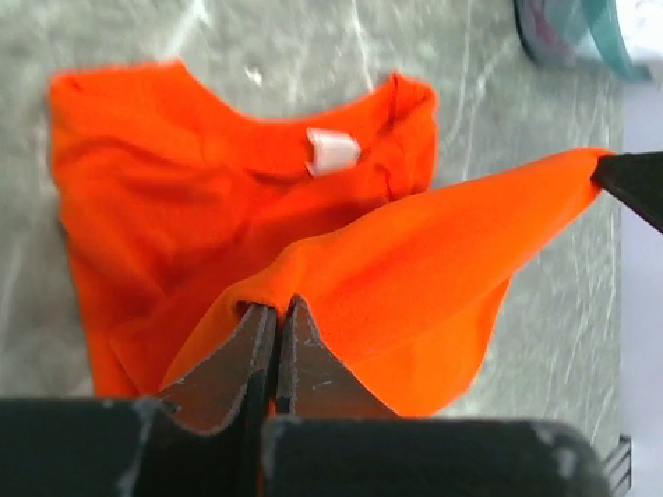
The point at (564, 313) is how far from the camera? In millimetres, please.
590
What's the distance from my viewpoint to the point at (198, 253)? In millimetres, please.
247
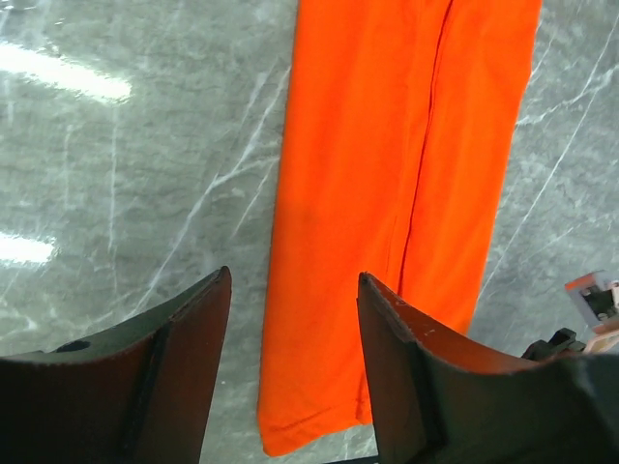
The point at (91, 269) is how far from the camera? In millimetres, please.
218
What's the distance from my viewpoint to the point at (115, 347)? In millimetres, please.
74
